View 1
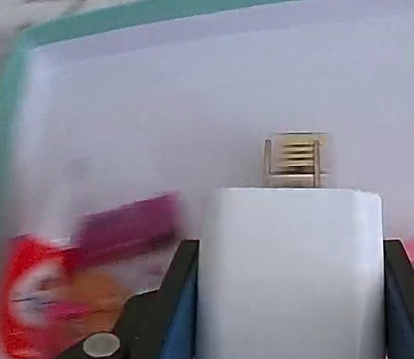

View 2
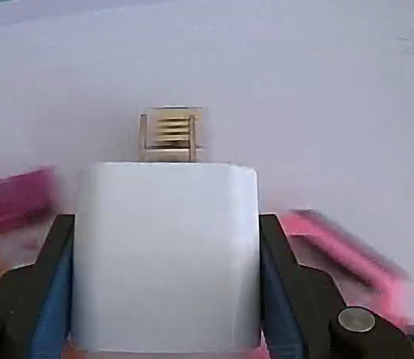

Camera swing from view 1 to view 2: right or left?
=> right
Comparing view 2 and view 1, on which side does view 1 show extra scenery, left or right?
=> left
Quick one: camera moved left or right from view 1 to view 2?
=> right
